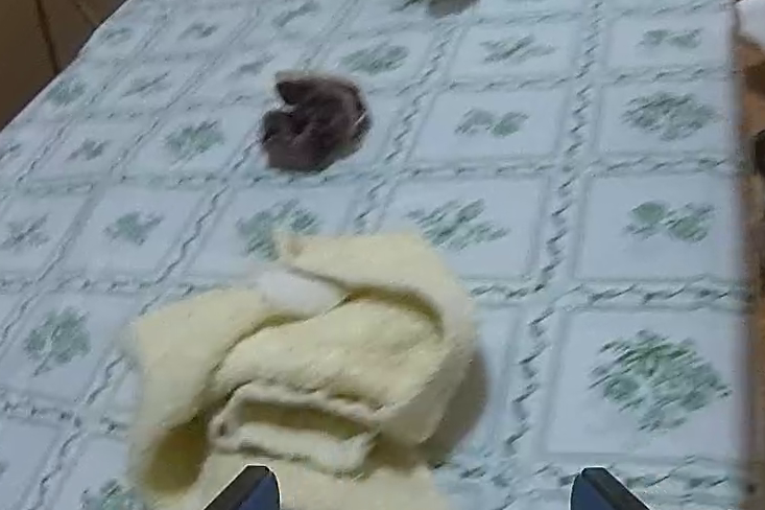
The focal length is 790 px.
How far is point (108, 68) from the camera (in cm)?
63.1
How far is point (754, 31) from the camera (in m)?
0.35
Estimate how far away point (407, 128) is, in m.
0.44
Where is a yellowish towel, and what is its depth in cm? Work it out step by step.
Pixel: (325, 373)
Endpoints: (138, 411), (442, 416)
Apparent size = sqrt((442 - 138)**2 + (416 - 411)**2) = 304 px
Real size ~ 11.0 cm
Distance = focal length * real size / apparent size = 790 * 11.0 / 304 = 28.6 cm
